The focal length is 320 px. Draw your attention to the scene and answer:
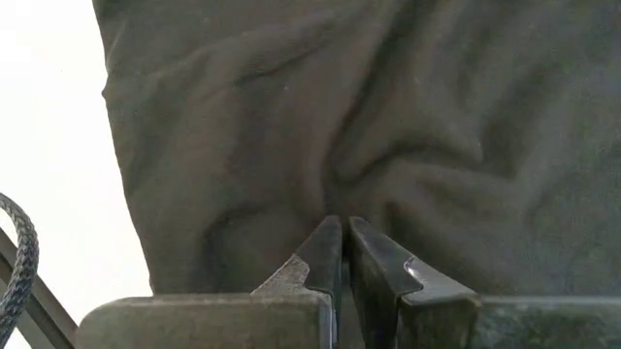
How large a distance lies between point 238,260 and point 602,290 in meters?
0.145

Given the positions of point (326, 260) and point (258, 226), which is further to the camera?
point (258, 226)

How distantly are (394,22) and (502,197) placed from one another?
0.082 m

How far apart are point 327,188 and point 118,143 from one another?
0.298 feet

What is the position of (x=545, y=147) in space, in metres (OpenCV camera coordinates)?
(0.093, -0.012, 0.124)

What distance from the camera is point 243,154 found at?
0.424ft

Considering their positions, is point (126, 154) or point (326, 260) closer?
point (326, 260)

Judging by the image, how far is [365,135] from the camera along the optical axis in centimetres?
12.8

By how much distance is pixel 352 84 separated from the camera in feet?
0.415

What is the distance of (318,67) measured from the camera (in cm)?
13.0

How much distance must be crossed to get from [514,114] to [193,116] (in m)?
0.132

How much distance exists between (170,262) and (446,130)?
0.125 meters

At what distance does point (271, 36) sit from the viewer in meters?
0.127

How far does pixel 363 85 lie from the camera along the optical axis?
0.127 metres

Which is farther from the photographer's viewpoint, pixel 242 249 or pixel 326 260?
pixel 242 249

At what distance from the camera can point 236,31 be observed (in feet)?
0.432

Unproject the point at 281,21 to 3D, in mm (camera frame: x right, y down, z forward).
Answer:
(-13, -63, 127)

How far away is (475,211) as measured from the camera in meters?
0.125

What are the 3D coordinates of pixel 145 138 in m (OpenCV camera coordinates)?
(-0.071, -0.017, 0.132)

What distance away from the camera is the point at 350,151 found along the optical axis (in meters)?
0.128
